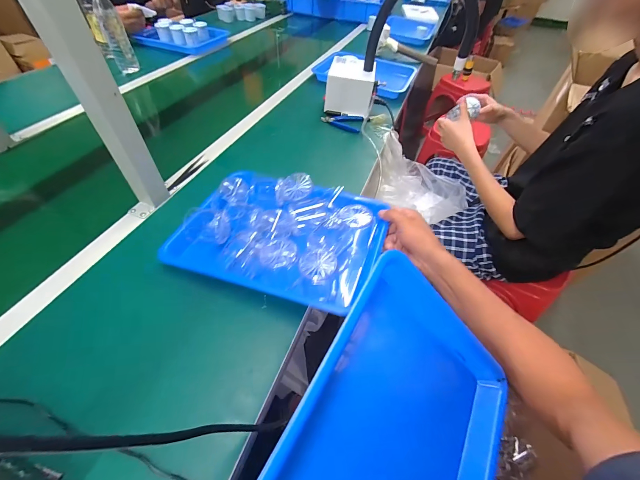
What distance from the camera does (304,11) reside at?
1533mm

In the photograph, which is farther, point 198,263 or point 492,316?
point 198,263

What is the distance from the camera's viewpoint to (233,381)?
1.284 feet

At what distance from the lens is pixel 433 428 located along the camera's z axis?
0.313 metres

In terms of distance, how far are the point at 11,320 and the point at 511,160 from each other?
5.360ft

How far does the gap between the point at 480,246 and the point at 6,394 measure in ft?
2.970

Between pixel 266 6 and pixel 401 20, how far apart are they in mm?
713

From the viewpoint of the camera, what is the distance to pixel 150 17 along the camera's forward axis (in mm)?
1114

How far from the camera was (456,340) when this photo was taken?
322 millimetres

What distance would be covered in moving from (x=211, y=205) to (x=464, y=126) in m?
0.602

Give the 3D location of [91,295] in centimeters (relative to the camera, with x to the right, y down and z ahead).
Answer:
(-33.1, 8.1, 40.6)

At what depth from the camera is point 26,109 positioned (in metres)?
0.958

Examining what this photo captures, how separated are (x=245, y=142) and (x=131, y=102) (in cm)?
64.4

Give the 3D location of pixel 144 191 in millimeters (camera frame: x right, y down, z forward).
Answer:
(-318, -88, 508)

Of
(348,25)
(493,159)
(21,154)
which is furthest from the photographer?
(493,159)

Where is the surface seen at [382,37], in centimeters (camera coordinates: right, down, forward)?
(25.5, -81.9, 113.5)

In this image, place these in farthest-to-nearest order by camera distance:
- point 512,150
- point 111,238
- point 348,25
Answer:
point 348,25, point 512,150, point 111,238

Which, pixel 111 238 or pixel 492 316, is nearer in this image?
pixel 492 316

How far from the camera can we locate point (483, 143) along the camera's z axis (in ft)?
4.386

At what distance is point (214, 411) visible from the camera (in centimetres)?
37.2

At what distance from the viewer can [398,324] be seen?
0.288 m

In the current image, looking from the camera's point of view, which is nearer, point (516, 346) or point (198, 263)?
point (516, 346)

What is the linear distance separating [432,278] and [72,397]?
1.611 ft
